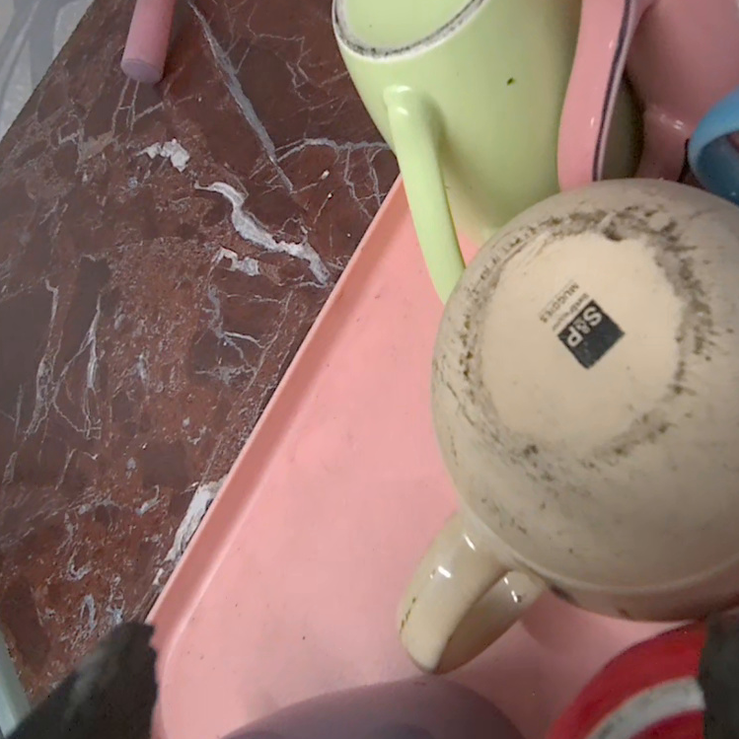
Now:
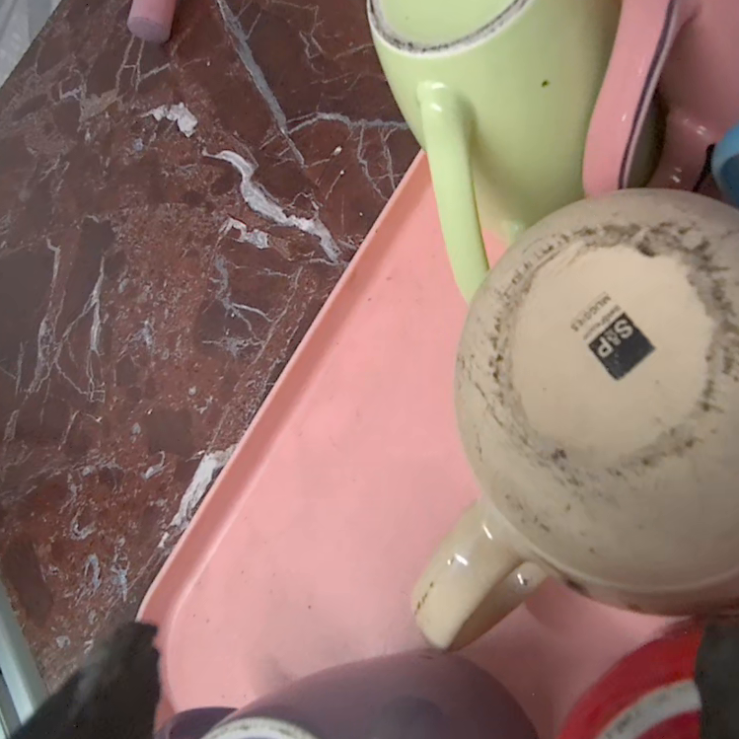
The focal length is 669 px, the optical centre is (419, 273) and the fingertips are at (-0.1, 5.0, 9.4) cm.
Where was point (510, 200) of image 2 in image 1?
[487, 204]
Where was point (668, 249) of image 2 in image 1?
[634, 232]
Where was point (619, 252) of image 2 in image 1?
[585, 238]
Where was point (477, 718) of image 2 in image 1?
out of view
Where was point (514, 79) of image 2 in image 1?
[479, 78]
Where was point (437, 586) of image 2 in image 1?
[420, 602]
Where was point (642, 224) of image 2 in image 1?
[609, 209]
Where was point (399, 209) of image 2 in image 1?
[384, 226]
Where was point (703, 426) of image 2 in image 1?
[676, 410]
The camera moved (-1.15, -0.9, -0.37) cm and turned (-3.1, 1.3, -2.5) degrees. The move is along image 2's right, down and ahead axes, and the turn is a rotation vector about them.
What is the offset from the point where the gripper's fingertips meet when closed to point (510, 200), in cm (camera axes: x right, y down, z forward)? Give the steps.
Same point in image 1: (487, 204)
Lens distortion: small
Without the rotation = (487, 204) rotated by (3.1, -1.3, 2.5) degrees = (476, 170)
Disparity in x = 476 - 510 = -34 px
Pixels from centre = 476 - 419 = 57 px
Depth = (focal length · move right - pixels from centre · move ahead) / disparity = (669 · (-1.15) - 57 · (-0.37)) / (-34) = (-769.35 - (-21.09)) / (-34) = -748.26 / (-34) = 22.0 cm
Right of the camera = (x - centre x) · depth / focal length = (510 - 419) · 22.0 / 669 = 3.0 cm
Down from the camera = (y - centre y) · depth / focal length = (200 - 273) · 22.0 / 669 = -2.4 cm
From the fingertips = (right, down, depth) - fingertips = (3.0, -2.4, 22.0) - (-0.1, 5.0, 9.4) = (3.1, -7.4, 12.6) cm
Would closing now pinch that exact spot? no
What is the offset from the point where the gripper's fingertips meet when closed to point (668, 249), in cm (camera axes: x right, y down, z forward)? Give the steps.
Same point in image 1: (634, 232)
Lens distortion: small
Without the rotation = (634, 232) rotated by (3.1, -1.3, 2.5) degrees = (621, 205)
Disparity in x = 621 - 668 = -47 px
Pixels from centre = 621 - 419 = 202 px
Depth = (focal length · move right - pixels from centre · move ahead) / disparity = (669 · (-1.15) - 202 · (-0.37)) / (-47) = (-769.35 - (-74.74)) / (-47) = -694.61 / (-47) = 14.8 cm
Right of the camera = (x - centre x) · depth / focal length = (668 - 419) · 14.8 / 669 = 5.5 cm
Down from the camera = (y - centre y) · depth / focal length = (249 - 273) · 14.8 / 669 = -0.5 cm
From the fingertips = (right, down, depth) - fingertips = (5.5, -0.5, 14.8) - (-0.1, 5.0, 9.4) = (5.6, -5.5, 5.4) cm
Would closing now pinch that exact spot? no
